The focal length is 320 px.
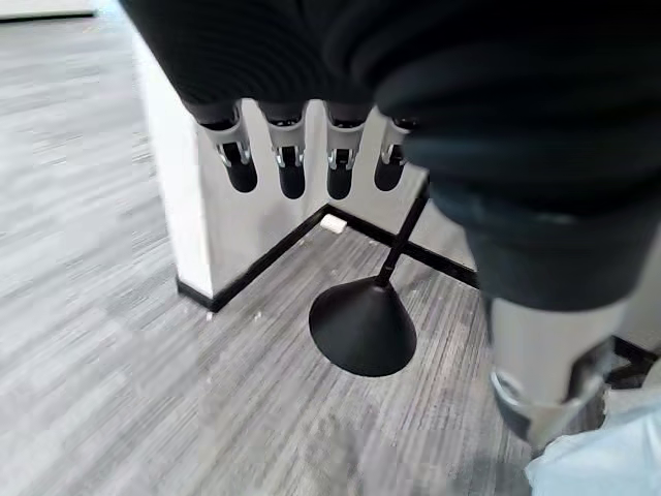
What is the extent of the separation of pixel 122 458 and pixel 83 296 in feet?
1.183

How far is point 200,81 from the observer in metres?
0.071

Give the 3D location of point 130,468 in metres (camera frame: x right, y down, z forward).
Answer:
(-0.313, 0.306, 0.490)

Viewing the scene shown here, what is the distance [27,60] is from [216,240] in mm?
1750

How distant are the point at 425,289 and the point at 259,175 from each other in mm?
503

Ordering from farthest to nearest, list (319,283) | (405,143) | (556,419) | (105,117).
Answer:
(105,117), (319,283), (556,419), (405,143)

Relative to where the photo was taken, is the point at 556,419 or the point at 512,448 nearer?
the point at 556,419

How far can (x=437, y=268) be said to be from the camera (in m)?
0.923

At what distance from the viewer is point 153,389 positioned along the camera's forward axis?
22.63 inches

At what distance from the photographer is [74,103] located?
125.0 centimetres

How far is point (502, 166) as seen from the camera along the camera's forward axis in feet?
0.164

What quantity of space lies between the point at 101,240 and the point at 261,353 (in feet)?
1.676

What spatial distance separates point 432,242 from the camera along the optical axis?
0.893 m

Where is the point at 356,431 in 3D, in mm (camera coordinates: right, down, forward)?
(34, 295, 579)

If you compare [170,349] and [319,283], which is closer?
[170,349]

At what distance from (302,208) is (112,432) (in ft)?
1.934

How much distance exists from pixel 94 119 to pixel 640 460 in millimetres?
1668

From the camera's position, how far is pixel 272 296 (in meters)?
0.762

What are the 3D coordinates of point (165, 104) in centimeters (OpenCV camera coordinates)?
(-22.9, -21.5, 43.2)

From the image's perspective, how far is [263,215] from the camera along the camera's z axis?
703 millimetres

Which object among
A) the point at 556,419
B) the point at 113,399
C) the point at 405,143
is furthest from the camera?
the point at 113,399

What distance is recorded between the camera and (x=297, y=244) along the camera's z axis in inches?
35.48
